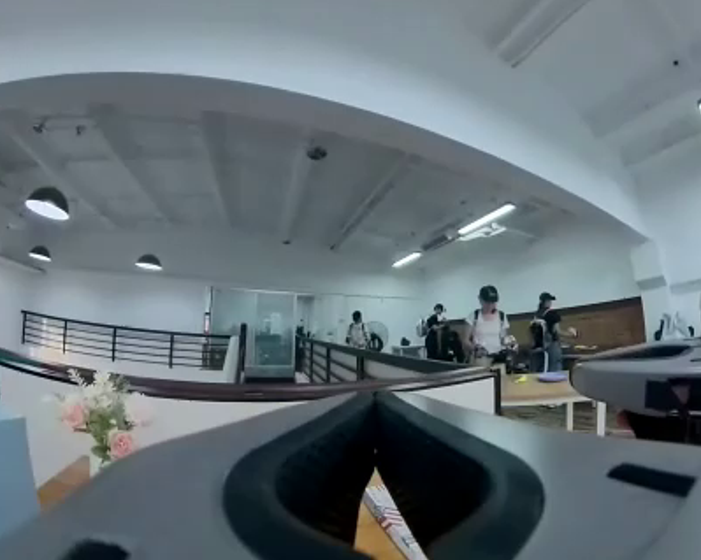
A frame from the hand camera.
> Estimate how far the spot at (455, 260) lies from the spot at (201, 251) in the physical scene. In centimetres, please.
579 cm
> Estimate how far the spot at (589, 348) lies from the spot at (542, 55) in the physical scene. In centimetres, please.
380 cm
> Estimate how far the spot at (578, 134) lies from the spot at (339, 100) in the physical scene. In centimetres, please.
267 cm
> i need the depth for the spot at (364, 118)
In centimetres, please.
110 cm
